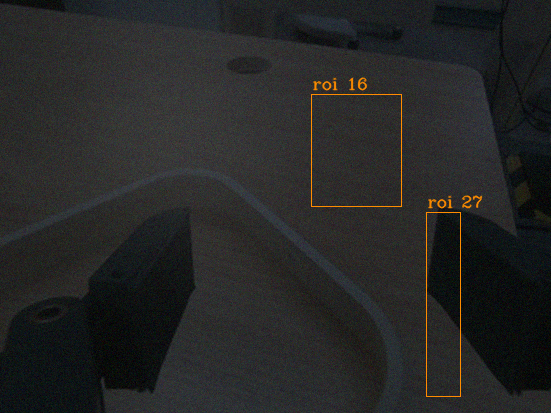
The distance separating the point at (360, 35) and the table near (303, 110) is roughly seventy-seven inches.
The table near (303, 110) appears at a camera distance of thirteen inches.
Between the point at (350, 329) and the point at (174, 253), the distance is five inches.
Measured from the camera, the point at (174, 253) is three inches away.
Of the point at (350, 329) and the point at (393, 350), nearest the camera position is the point at (393, 350).
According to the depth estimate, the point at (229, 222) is nine inches from the camera.
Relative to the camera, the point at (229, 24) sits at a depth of sixty inches.
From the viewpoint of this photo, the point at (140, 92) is fourteen inches away.
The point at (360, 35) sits eighty-one inches from the camera.
